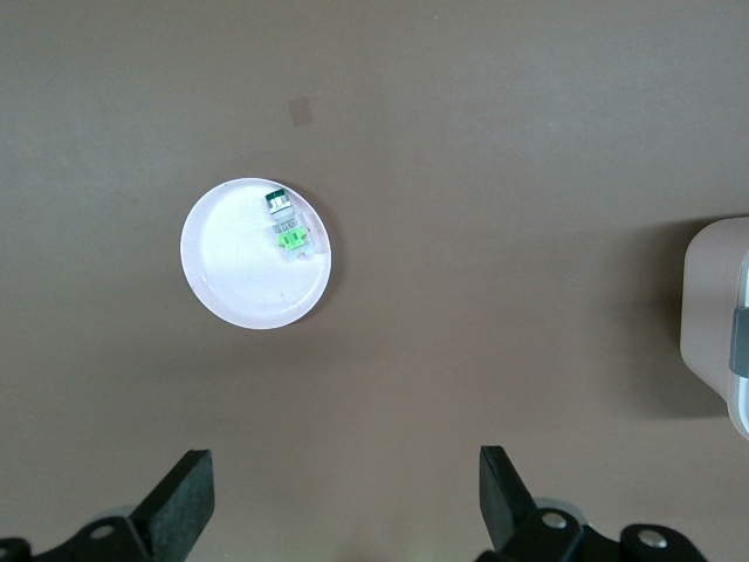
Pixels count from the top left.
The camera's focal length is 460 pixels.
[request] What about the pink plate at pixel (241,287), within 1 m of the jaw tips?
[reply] yes
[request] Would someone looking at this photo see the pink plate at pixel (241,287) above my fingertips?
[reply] yes
